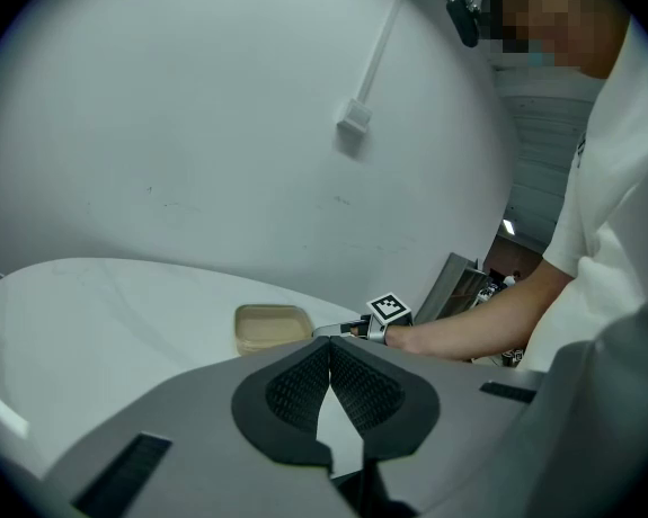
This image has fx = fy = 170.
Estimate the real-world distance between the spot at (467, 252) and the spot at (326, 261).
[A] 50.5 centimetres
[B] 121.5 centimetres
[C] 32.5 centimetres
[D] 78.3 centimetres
[B] 121.5 centimetres
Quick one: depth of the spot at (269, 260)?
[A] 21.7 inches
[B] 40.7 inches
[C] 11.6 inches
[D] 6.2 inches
[A] 21.7 inches
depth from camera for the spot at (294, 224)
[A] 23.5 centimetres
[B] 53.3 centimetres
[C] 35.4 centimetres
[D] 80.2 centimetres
[B] 53.3 centimetres
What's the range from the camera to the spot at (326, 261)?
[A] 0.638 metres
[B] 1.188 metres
[A] 0.638 metres
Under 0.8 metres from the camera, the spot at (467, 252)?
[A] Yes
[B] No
[B] No
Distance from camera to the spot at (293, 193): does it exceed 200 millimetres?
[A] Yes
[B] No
[A] Yes
